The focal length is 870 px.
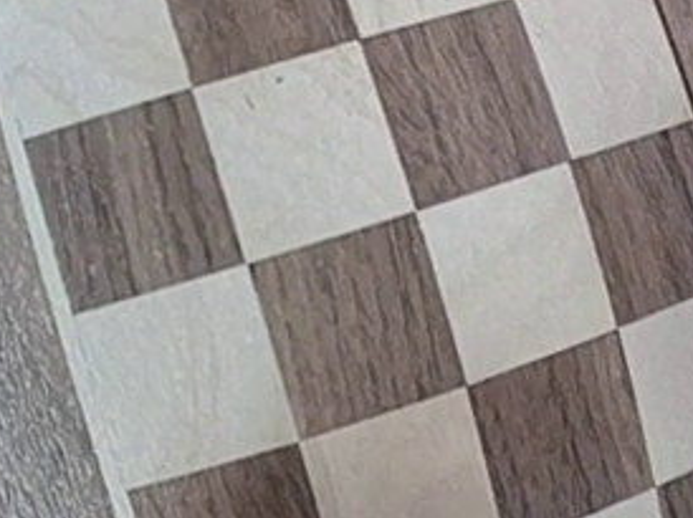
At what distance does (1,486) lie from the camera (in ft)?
0.439

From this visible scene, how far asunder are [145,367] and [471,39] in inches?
3.11

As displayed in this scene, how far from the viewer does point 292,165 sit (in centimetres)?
14.2

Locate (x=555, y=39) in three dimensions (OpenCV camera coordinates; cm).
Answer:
(3.8, -3.9, 15.0)

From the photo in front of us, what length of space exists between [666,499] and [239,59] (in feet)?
0.363

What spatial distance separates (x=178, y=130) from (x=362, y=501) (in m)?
0.069

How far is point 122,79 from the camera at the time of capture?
0.455 feet

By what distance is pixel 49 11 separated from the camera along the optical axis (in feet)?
0.449

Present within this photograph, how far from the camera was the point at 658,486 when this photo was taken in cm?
15.1

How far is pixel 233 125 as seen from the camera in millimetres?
141

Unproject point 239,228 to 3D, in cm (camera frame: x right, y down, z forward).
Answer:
(-1.8, -0.5, 14.1)

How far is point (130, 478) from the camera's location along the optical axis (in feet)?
0.450

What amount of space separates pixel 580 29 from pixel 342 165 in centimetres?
5.2

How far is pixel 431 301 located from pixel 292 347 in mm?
24

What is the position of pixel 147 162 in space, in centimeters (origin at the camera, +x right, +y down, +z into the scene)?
(-3.2, -1.6, 13.9)

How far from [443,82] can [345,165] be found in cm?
2.3

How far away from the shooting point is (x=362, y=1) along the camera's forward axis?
0.476 ft

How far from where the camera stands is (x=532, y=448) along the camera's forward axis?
0.484 feet
